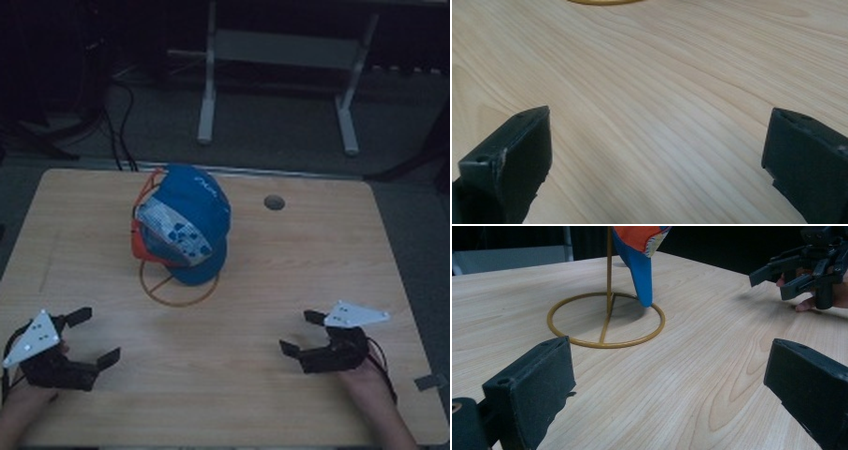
Say the depth of the spot at pixel (760,67). I need it in inches. 7.2 in
Say the depth of the spot at pixel (520,156). I need it in inches. 2.8 in
Say the depth of the spot at pixel (530,59). I need it in inches. 7.9 in
Say the depth of the spot at pixel (456,54). I need it in inches. 8.2 in
Say the depth of the spot at pixel (569,139). I need it in inches. 6.0 in
